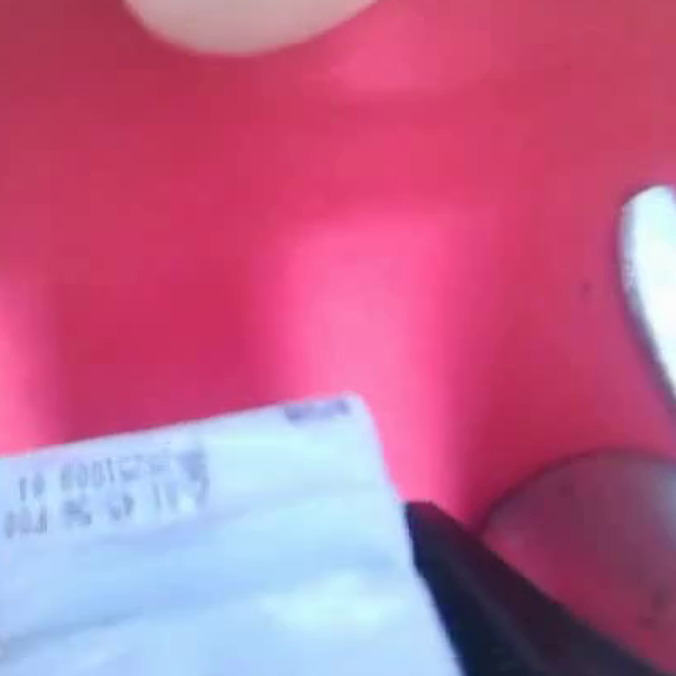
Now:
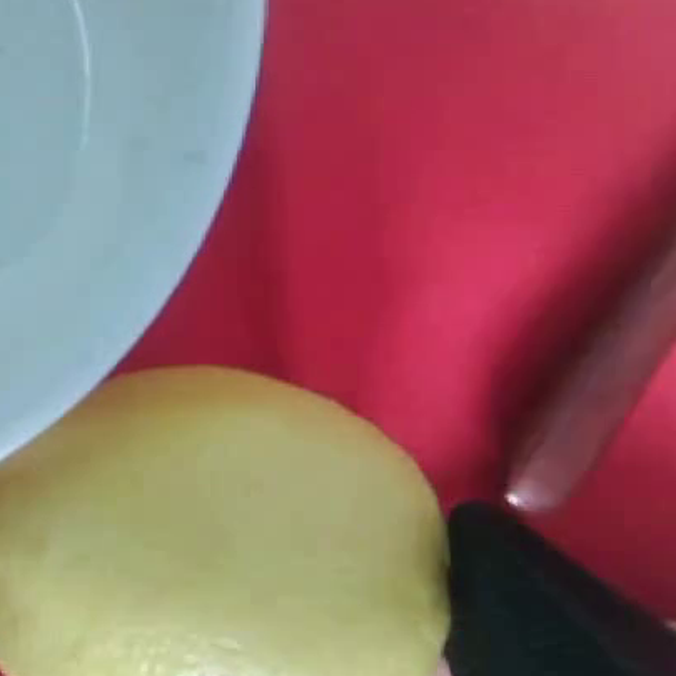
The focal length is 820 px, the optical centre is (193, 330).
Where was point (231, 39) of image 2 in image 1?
out of view
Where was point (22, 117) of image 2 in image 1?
out of view
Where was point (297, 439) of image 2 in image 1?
out of view
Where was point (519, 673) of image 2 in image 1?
on the gripper
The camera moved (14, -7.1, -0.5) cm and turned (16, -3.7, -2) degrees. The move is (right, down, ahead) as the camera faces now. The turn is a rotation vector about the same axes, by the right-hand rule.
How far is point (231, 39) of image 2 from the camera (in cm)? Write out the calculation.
Same point in image 1: out of view, so can't triangulate
Depth: about 9.8 cm
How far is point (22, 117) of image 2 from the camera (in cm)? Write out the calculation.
Same point in image 1: out of view, so can't triangulate
Depth: about 13.9 cm
